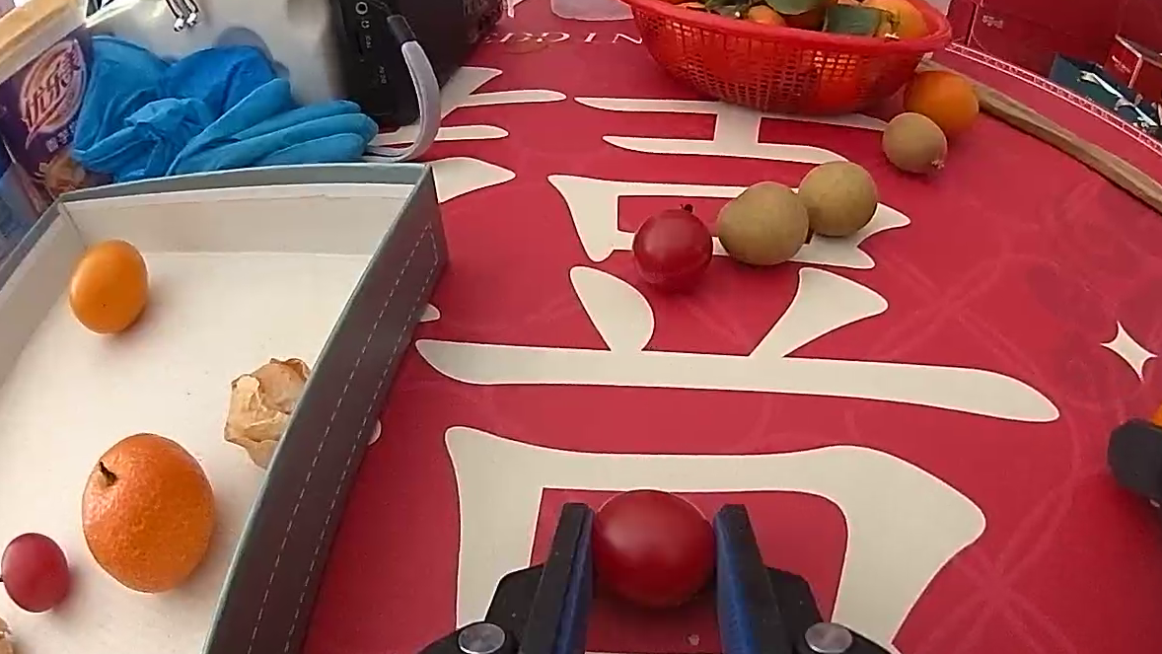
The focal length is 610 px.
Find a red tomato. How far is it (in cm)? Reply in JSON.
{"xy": [652, 543], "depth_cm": 10.9}
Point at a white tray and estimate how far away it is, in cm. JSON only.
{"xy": [290, 280], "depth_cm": 17.8}
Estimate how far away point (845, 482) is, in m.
0.139
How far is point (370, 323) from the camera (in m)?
0.135
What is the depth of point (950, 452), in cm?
14.5
